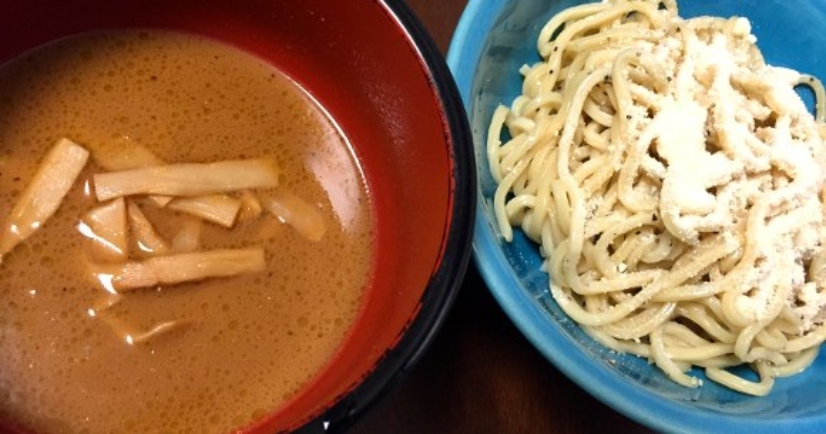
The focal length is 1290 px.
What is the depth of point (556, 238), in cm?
40.2
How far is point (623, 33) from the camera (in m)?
0.429
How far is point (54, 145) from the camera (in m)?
0.345
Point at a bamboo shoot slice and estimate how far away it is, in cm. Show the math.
Location: (187, 178)
Edges: (96, 185), (276, 172)
Span in the image = sqrt((276 - 96)^2 + (185 - 172)^2) = 180 px
Physical span ≈ 4.9 cm
Depth = focal length * physical span / span in the image = 1290 * 4.9 / 180 = 35.1 cm
